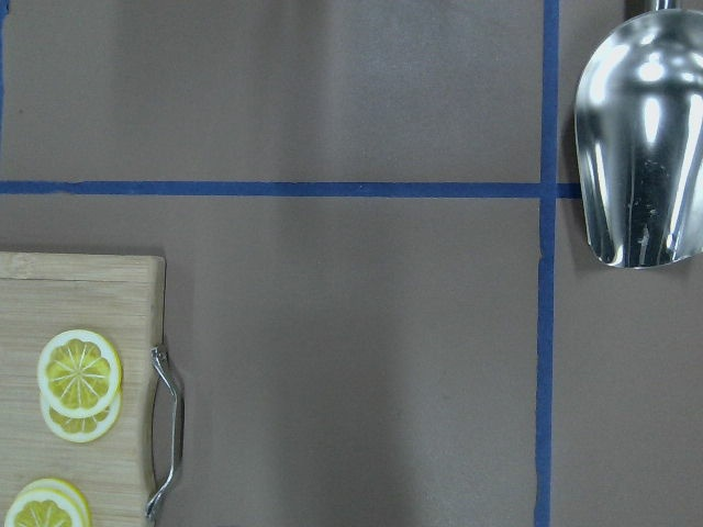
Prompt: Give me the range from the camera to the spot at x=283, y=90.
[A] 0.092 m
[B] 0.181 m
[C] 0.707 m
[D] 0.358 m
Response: D

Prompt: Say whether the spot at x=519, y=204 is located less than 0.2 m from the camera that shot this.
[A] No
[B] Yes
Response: A

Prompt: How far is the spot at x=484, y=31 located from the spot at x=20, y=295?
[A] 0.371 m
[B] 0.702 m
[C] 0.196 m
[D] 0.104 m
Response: A

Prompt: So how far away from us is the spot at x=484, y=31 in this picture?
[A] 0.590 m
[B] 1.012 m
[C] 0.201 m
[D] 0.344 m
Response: D

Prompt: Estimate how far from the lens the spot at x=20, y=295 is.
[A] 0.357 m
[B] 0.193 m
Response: A

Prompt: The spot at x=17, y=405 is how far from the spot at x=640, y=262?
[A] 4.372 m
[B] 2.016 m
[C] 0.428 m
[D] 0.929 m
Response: C

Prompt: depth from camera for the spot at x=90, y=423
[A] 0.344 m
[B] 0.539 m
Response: A

